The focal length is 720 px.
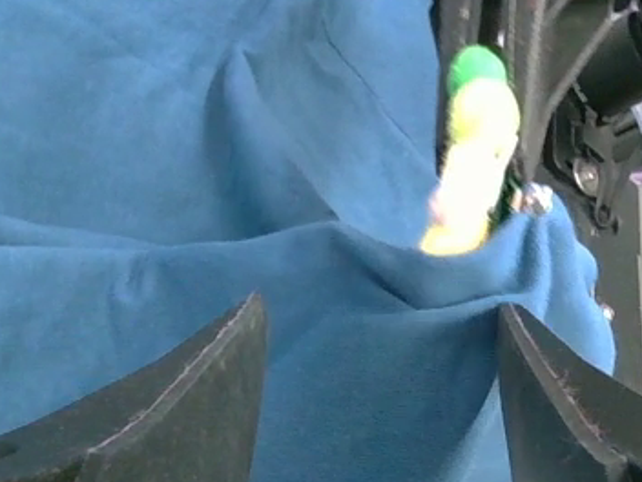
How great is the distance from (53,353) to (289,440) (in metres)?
0.096

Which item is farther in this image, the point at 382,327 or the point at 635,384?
the point at 635,384

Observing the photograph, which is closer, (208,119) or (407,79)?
(208,119)

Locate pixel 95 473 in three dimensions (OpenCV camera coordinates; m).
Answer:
(-0.022, 0.023, 0.073)

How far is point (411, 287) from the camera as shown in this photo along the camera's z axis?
0.487 ft

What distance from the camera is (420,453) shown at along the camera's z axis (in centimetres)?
15.3

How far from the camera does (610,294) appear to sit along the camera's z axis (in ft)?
1.516

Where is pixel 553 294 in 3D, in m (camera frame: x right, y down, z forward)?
(0.052, 0.012, 0.155)

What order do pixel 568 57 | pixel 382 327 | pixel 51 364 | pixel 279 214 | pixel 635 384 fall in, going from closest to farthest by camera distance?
1. pixel 382 327
2. pixel 568 57
3. pixel 51 364
4. pixel 279 214
5. pixel 635 384

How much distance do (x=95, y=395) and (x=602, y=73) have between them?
1.543 ft

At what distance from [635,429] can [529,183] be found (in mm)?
84

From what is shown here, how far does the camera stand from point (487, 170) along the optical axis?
13.5 cm

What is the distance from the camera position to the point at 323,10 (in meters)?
0.363

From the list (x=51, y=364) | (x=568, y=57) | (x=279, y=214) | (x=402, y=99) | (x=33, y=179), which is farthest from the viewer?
(x=402, y=99)

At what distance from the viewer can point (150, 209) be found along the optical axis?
271 mm

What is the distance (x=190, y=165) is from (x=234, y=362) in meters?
0.173

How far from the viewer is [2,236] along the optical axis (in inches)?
9.21

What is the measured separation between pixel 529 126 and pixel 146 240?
15.6 cm

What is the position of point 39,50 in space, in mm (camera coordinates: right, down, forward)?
(-99, -68, 266)

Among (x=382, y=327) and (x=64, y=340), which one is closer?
(x=382, y=327)

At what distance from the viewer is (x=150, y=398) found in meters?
0.097

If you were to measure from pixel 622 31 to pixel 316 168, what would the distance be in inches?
10.87

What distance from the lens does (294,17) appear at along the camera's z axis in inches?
13.49
